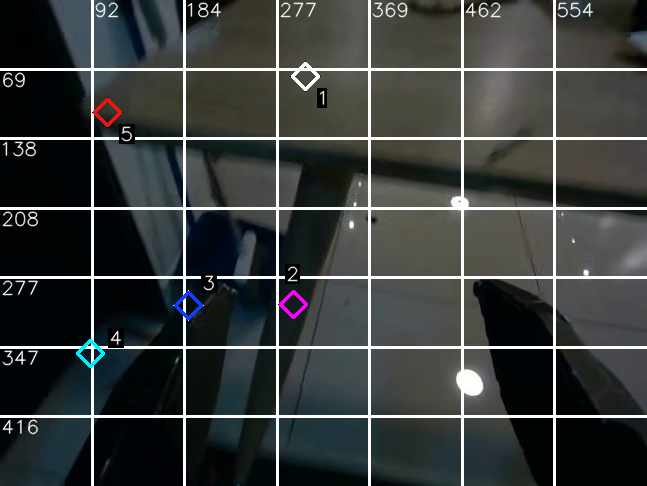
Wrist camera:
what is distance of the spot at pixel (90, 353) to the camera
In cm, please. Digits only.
95
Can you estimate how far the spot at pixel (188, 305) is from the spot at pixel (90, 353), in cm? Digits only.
104
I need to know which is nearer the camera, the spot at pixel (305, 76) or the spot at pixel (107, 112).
spot at pixel (107, 112)
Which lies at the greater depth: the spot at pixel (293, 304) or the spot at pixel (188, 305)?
spot at pixel (293, 304)
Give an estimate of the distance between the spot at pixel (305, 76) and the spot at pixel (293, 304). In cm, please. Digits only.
25
